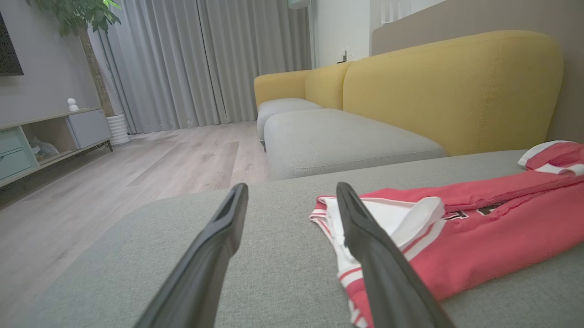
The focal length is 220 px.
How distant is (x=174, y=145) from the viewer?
2.501m

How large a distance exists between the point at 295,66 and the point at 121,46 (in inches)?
96.82

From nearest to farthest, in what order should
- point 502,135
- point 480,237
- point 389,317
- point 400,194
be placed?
point 389,317, point 480,237, point 400,194, point 502,135

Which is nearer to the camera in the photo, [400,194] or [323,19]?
[400,194]

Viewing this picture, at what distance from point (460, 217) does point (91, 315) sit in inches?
17.26

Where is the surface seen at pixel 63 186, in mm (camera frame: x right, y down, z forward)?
(-1740, 92, 1620)

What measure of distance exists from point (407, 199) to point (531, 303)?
6.39 inches

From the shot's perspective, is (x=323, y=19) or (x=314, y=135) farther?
(x=323, y=19)

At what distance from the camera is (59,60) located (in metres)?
2.163

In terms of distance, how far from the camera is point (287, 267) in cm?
25.1

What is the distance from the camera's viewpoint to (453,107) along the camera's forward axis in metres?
0.724

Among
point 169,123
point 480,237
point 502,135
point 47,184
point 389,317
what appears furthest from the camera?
point 169,123

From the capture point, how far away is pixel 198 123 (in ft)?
11.564

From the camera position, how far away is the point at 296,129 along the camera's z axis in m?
1.003

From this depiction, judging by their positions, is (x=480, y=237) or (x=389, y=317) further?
(x=480, y=237)

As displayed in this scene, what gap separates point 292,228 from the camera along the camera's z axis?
0.313 metres

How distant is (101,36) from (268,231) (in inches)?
160.91

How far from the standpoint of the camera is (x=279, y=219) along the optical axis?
13.22 inches

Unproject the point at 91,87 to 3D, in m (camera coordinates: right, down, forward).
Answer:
(-2.435, -1.057, 2.596)

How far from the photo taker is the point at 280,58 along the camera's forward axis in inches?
133.55

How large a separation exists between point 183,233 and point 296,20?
3.750 m

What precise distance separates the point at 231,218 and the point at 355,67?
161.3 centimetres

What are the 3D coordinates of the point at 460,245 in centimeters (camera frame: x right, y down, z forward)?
(18.2, 7.8, 23.5)
